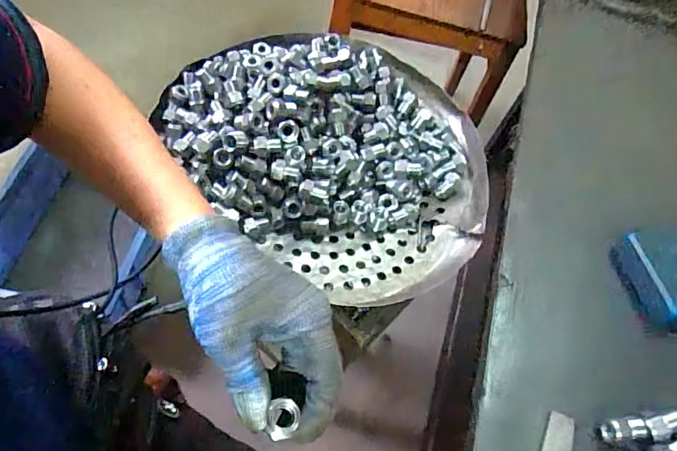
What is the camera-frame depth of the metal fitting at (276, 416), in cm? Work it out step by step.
Edge pixels: (282, 397), (282, 440)
True size across the line of sight: about 2.4 cm
Size in pixels = 440 - 397 = 43 px
Focal length: about 500 px
Distance from the camera = focal length * true size / size in pixels = 500 * 2.4 / 43 = 27.9 cm
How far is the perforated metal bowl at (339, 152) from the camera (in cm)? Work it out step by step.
Edge pixels: (200, 59), (455, 274)
True size across the line of sight: about 38.0 cm
Size in pixels = sqrt((455 - 200)^2 + (274 - 59)^2) = 334 px
Distance from the camera = focal length * true size / size in pixels = 500 * 38.0 / 334 = 56.9 cm
